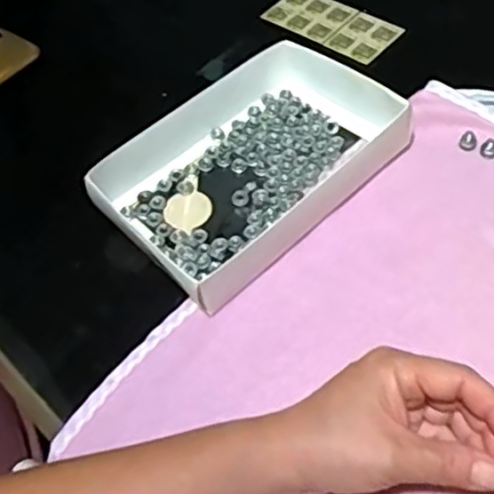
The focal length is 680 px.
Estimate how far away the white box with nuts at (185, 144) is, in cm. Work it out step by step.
Opposite edges: (145, 253), (355, 70)
Physical span ≈ 20.5 cm
Span in pixels = √((355 − 145)² + (253 − 70)²) = 279 px
Depth = focal length × physical span ÷ span in pixels = 680 × 20.5 ÷ 279 = 50.0 cm
